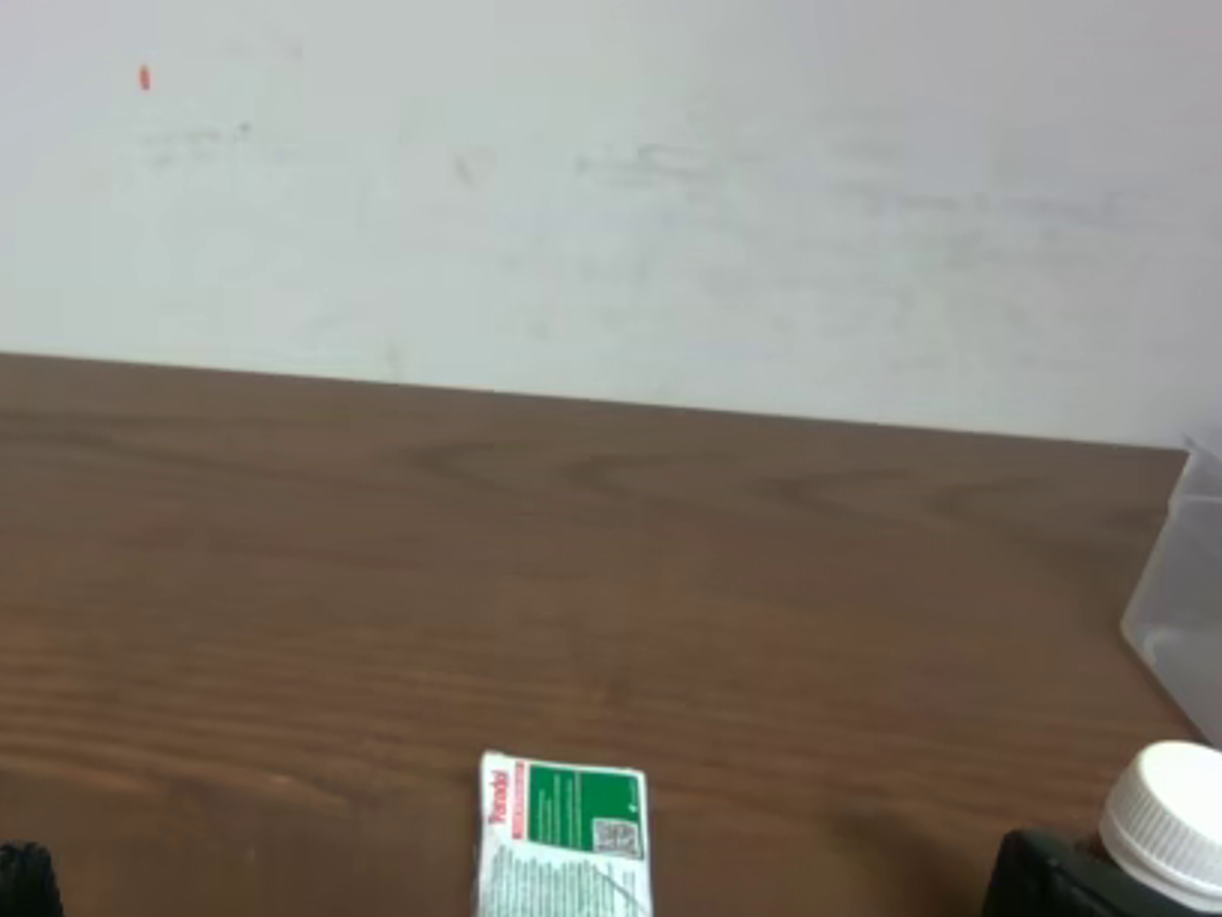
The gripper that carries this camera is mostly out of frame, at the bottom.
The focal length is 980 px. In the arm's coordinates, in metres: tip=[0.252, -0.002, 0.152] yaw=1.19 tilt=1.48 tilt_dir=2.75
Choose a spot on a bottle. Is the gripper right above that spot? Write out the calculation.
Bottle: at (1196, 834)
Going straight down, the gripper lands: below the picture
Error right in the picture ≈ 0.146 m
Error up in the picture ≈ 0.070 m
Picture right, in the arm's axes = (cos(yaw), sin(yaw)) = (cos(1.19), sin(1.19)) = (0.372, 0.928)
Picture up, in the arm's axes = (-sin(yaw), cos(yaw)) = (-0.928, 0.372)
Move = error right × picture right + error up × picture up = 0.146 × (0.372, 0.928) + 0.070 × (-0.928, 0.372) = (-0.011, 0.162) m
Goal = tip + move = (0.252, -0.002) + (-0.011, 0.162) = (0.241, 0.160) m
Distance to move = √((-0.011)² + 0.162²) = 0.162 m
Lined up (within 0.02 m)? 0.162 ≥ 0.02, so no
